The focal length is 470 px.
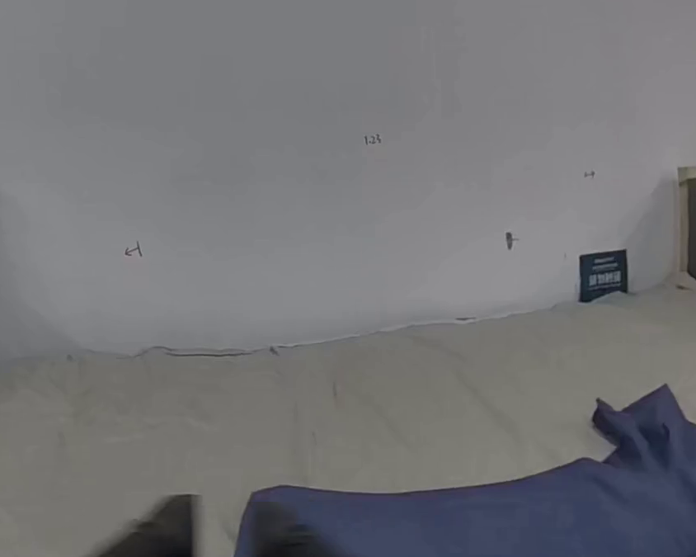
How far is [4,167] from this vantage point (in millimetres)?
1034

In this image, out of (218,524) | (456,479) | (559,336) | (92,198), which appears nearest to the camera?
(218,524)

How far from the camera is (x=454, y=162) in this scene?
116.9 cm

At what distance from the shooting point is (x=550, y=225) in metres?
1.226

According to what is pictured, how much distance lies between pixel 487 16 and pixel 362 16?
34.1 centimetres

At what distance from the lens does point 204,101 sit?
1072 mm

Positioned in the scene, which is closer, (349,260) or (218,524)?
(218,524)

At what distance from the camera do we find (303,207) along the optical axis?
3.759 feet

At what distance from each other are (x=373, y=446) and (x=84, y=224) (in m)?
0.945

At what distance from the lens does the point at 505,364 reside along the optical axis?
2.812ft

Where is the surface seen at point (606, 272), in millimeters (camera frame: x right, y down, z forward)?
(760, -21, 1265)

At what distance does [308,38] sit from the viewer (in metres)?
1.073

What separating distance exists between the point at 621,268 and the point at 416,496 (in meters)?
1.095

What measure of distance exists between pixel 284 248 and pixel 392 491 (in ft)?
2.456

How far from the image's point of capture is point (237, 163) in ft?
3.640

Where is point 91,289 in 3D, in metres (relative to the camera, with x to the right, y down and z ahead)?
(-0.679, 0.026, 1.123)

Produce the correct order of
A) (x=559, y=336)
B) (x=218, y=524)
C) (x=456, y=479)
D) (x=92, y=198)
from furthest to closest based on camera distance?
(x=92, y=198), (x=559, y=336), (x=456, y=479), (x=218, y=524)

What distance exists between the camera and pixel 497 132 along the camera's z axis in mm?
1168

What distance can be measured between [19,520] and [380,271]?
37.66 inches

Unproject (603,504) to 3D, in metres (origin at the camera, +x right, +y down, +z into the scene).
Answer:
(0.298, 0.240, 0.446)

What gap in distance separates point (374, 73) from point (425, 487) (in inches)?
37.34

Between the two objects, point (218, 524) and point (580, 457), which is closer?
point (218, 524)

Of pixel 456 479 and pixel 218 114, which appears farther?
pixel 218 114
